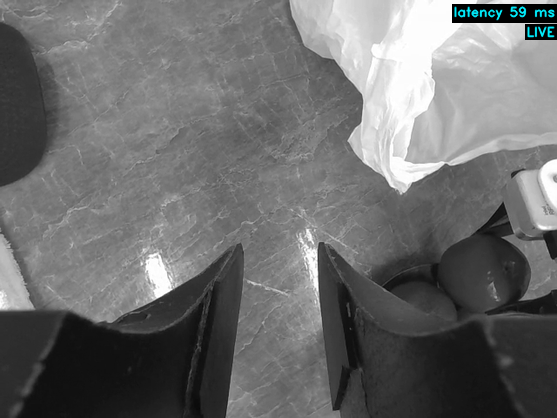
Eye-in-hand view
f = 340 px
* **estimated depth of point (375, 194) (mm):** 386
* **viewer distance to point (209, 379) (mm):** 83
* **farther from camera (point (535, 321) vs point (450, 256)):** point (450, 256)
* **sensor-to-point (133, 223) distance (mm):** 325
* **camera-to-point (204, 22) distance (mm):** 340
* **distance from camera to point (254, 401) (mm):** 353
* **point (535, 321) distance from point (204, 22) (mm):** 381
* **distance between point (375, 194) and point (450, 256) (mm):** 101
